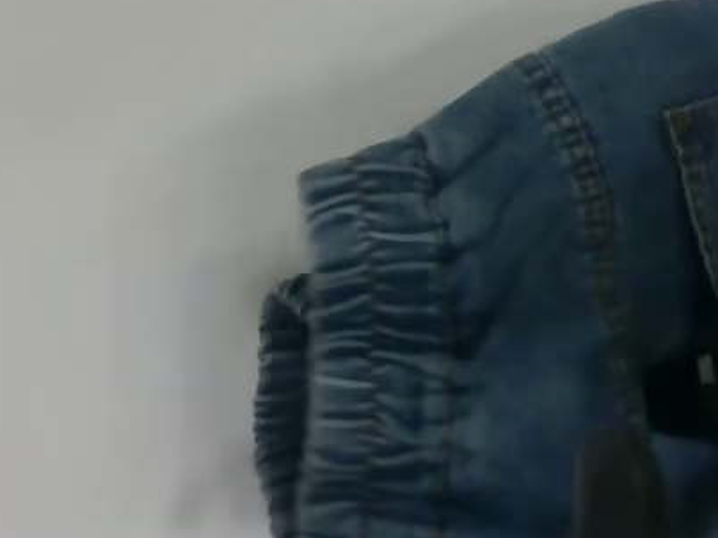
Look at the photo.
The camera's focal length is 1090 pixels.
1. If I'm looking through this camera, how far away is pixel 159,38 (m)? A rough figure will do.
Roughly 0.41 m
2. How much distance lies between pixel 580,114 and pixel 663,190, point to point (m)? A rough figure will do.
Roughly 0.04 m
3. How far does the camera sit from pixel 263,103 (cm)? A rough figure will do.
Roughly 41 cm
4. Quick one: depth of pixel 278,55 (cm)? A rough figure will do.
Roughly 41 cm
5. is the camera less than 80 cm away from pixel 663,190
Yes
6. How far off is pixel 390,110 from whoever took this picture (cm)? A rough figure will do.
Roughly 40 cm
